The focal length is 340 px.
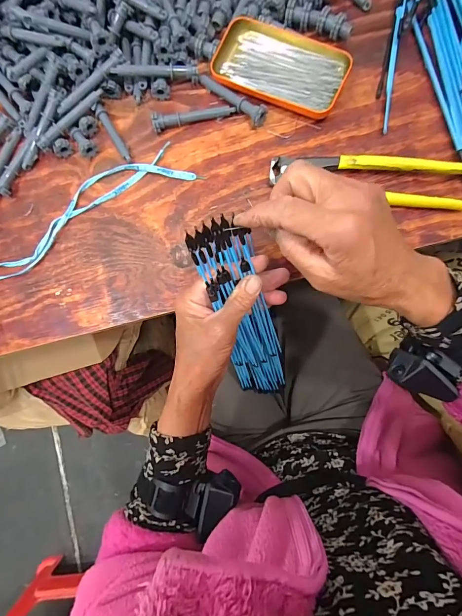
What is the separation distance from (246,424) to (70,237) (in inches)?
15.14

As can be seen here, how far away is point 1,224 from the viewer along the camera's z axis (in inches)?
16.39

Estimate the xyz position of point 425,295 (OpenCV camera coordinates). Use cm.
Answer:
(14.6, -0.9, 25.4)

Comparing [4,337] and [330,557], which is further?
[4,337]

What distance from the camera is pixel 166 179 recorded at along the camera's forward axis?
1.290 feet

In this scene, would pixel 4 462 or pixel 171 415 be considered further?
pixel 4 462

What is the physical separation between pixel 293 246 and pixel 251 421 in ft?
1.29

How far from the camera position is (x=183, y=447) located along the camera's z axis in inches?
13.02

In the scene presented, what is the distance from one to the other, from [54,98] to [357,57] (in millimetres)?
350

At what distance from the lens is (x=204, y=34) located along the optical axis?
15.30 inches

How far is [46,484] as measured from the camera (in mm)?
1200

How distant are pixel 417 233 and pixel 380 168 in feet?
0.26

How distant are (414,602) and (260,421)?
39.7cm

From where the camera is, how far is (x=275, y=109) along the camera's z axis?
391 mm

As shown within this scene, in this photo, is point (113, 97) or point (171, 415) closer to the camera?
point (171, 415)

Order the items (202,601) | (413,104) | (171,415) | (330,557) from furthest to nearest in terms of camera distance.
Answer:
1. (413,104)
2. (171,415)
3. (330,557)
4. (202,601)

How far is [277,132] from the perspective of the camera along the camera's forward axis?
0.39 metres

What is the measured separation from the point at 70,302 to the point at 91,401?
1.258 ft

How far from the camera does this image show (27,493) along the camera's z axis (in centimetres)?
122.6

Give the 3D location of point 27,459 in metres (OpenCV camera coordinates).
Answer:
(-0.735, 0.546, 1.221)

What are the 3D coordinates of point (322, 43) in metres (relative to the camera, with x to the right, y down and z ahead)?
(0.103, -0.298, 0.380)

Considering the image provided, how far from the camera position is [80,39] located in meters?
0.40

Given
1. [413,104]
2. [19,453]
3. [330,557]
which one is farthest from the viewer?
[19,453]
